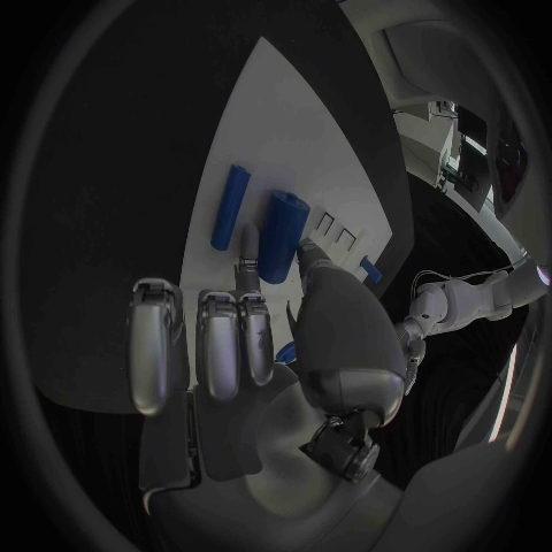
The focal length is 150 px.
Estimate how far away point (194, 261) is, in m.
0.12
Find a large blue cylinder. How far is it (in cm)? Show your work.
Location: (286, 215)
Edge pixels: (261, 233), (298, 243)
Size in the image = √((298 - 261)² + (243 - 233)²) = 38 px
Real size ≈ 3.0 cm
Depth = focal length · real size / size in the image = 150 · 3.0 / 38 = 11.8 cm
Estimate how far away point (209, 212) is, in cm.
10.6
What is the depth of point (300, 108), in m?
0.09
